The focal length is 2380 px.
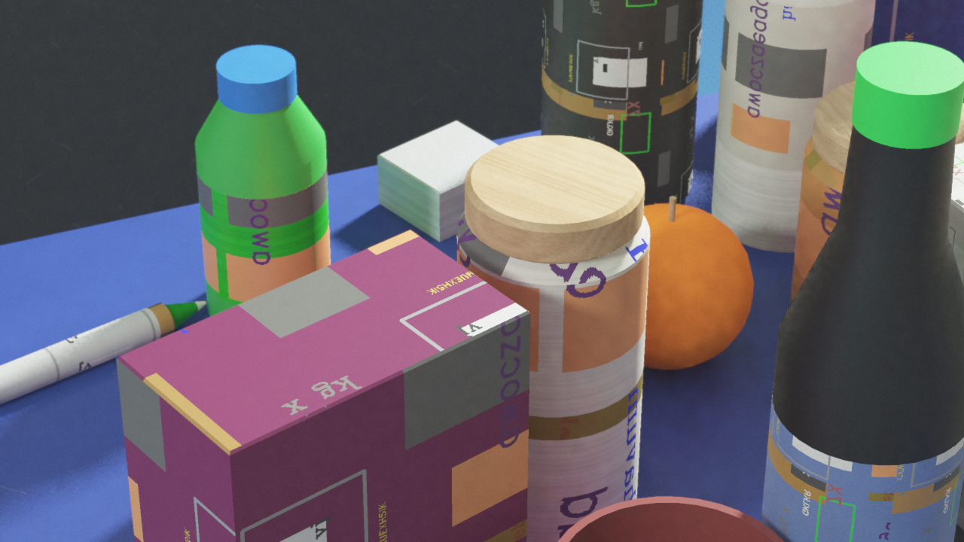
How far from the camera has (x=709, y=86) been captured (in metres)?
2.904

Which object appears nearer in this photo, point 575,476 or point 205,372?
point 205,372

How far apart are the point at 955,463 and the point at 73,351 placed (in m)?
0.364

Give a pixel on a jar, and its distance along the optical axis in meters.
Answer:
[581,305], 0.751 meters

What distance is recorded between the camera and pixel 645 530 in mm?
741

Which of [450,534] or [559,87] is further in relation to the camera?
[559,87]

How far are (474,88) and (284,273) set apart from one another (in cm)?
58.5

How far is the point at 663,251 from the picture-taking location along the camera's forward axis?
89.4 cm

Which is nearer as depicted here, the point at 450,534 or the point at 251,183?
the point at 450,534

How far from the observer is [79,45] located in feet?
4.502

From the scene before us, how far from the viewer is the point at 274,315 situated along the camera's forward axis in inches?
27.70

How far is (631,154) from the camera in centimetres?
99.1

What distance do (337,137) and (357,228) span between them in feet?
1.545

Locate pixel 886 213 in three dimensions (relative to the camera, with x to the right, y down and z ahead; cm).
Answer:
(11.3, -1.6, 66.6)

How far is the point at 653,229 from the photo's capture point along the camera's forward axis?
2.957 feet

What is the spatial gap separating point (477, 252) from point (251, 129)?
17.4cm

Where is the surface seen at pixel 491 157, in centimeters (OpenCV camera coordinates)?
(0.3, -3.7, 77.0)

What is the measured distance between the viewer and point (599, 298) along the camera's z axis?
0.752 metres
